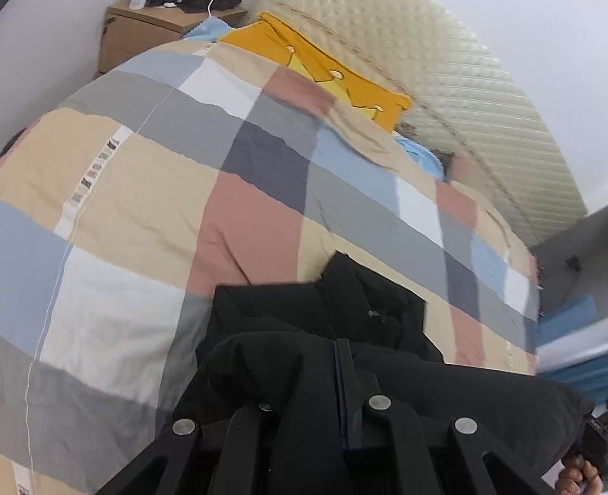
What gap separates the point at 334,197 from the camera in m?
0.604

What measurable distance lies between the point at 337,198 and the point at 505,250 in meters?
0.799

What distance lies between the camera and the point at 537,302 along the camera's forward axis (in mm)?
982

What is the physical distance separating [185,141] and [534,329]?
1480 mm

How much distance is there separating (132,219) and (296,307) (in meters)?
0.277

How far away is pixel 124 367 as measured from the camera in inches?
10.63

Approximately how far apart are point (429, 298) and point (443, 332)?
0.093 m

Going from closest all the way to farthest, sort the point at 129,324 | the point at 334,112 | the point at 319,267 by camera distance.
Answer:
the point at 129,324 → the point at 319,267 → the point at 334,112

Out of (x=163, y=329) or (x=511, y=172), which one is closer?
(x=163, y=329)

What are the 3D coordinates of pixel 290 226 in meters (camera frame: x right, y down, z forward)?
(-0.024, -0.038, 0.508)

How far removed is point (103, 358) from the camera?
0.857 feet

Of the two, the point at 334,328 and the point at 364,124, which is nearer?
the point at 334,328

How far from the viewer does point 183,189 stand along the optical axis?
0.424m

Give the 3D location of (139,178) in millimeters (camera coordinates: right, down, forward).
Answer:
(-265, -116, 388)

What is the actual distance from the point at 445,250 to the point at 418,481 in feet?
2.677

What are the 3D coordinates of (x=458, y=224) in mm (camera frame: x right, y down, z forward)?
(519, -88, 842)

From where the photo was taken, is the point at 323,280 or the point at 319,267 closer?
the point at 323,280

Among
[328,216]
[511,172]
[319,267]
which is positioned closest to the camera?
[319,267]

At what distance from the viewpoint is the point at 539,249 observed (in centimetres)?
121.7

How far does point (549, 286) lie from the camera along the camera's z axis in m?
1.310

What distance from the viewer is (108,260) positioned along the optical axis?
0.314 meters

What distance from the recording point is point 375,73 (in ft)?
2.838

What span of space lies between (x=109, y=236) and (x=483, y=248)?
1075 millimetres
